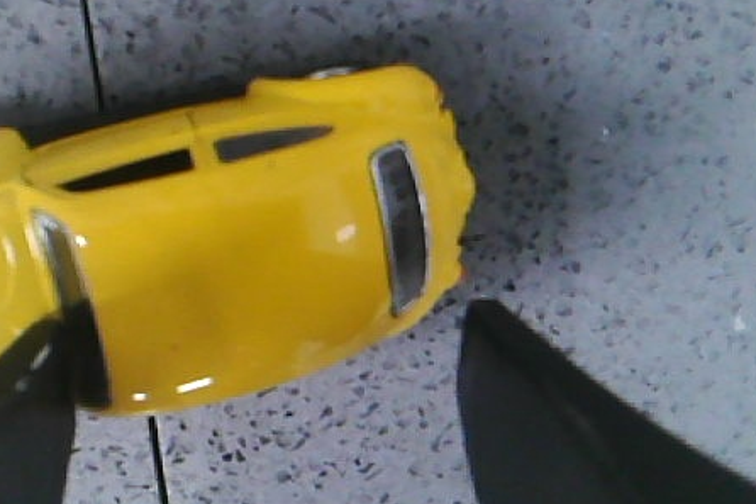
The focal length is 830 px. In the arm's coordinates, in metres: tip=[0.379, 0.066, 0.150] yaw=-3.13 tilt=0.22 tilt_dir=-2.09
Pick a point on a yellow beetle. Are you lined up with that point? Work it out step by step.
Yellow beetle: at (243, 241)
Where the gripper would land: (280, 374)
Gap right in the picture: about -0.005 m
Gap up in the picture: about 0.019 m
Picture right, in the arm's axes = (cos(yaw), sin(yaw)) = (cos(-3.13), sin(-3.13)) = (-1.000, -0.012)
Picture up, in the arm's axes = (-sin(yaw), cos(yaw)) = (0.012, -1.000)
Move = gap right * picture right + gap up * picture up = -0.005 * (-1.000, -0.012) + 0.019 * (0.012, -1.000) = (0.005, -0.019) m
Target = tip + move = (0.379, 0.066) + (0.005, -0.019) = (0.384, 0.047) m
Length of the move = sqrt(0.005^2 + (-0.019)^2) = 0.01965 m
Lined up (within 0.02 m)? 0.01965 < 0.02, so yes
